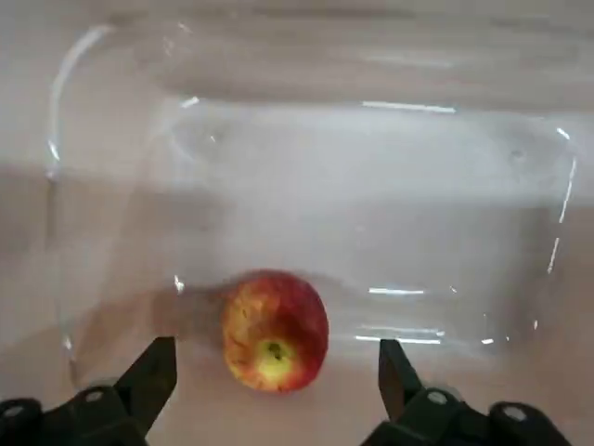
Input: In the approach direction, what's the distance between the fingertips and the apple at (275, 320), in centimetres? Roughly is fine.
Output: About 5 centimetres
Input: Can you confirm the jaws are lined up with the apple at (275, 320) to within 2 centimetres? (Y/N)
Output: Y
